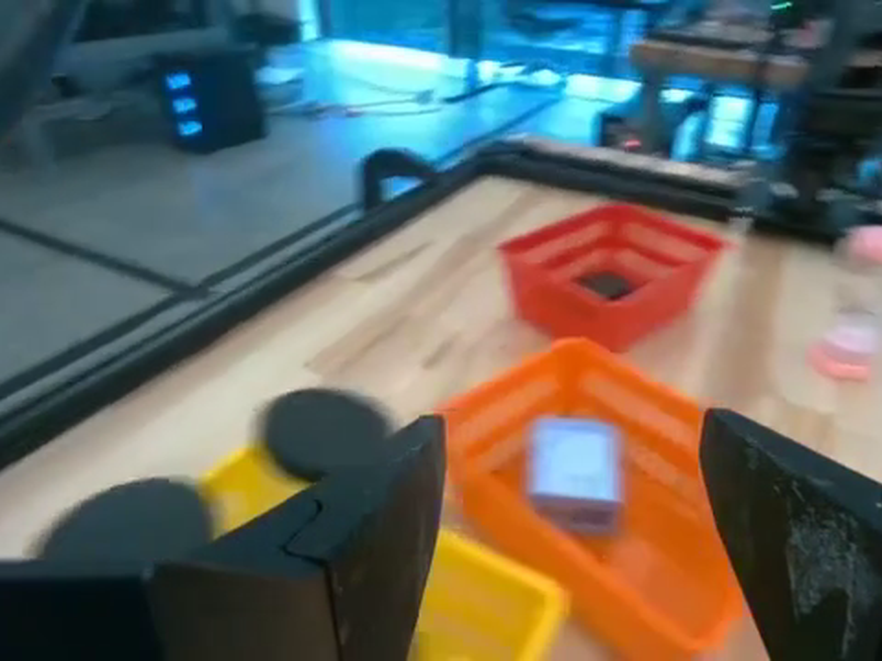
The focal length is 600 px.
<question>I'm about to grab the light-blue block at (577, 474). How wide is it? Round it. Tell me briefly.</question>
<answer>2 inches, roughly.</answer>
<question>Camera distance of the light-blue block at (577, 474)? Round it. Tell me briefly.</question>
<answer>I'd estimate 11 inches.</answer>
